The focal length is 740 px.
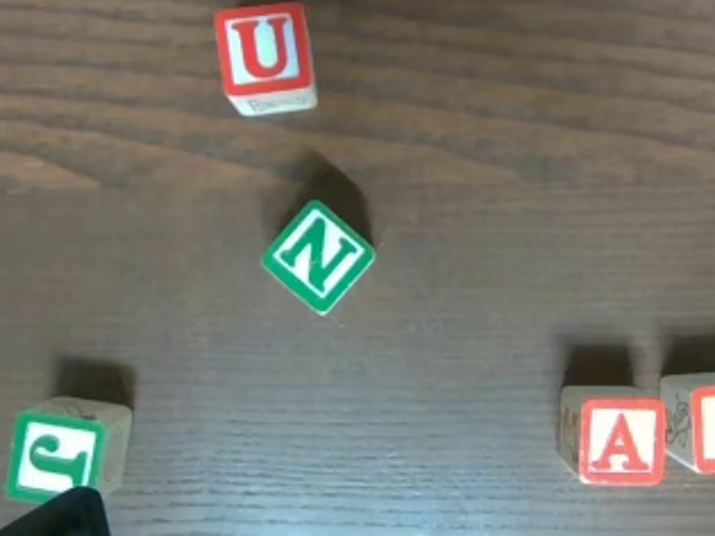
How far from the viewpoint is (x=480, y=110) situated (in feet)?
0.929

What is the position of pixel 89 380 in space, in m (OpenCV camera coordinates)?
(-0.101, 0.042, 0.286)

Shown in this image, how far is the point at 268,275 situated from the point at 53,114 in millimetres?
101

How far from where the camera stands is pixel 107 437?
259 mm

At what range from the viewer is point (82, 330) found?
0.286 meters

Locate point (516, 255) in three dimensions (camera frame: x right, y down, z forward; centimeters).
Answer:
(6.2, -0.5, 28.3)

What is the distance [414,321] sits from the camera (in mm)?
283

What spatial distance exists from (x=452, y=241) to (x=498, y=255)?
1.8cm

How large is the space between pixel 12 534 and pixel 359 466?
0.211m

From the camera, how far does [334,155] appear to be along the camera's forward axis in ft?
0.933

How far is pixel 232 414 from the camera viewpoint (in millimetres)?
285

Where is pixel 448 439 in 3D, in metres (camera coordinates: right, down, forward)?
(0.035, 0.066, 0.283)

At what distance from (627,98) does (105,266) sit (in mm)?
211

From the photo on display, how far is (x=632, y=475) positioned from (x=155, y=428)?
0.577 feet

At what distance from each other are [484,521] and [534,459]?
31 mm

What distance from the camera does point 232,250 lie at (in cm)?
28.5

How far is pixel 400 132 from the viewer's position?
0.284 m

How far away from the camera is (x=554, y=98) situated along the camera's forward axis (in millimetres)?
282
